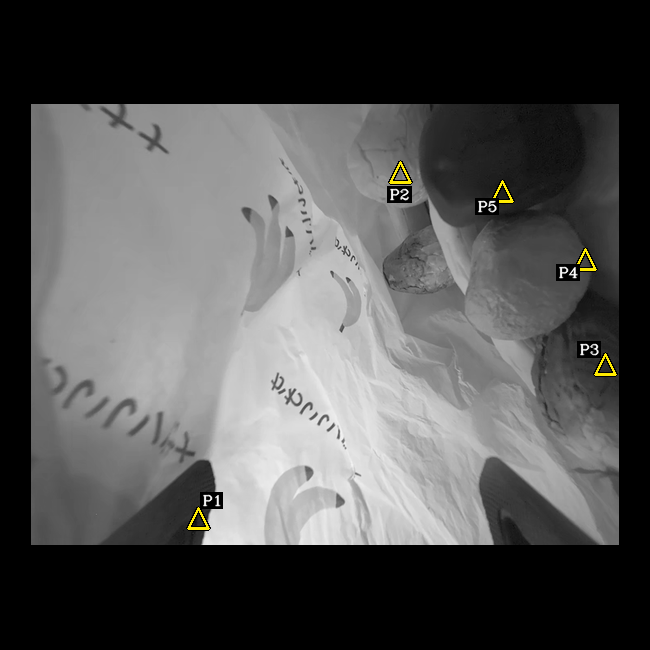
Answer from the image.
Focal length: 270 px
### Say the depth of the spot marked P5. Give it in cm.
9.6

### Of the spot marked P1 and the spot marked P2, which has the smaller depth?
spot marked P1

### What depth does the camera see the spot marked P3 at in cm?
10.0

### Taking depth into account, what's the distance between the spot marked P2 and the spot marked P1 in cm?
19.3

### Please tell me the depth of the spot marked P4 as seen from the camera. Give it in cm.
10.5

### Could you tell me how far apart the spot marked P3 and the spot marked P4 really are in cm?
4.1

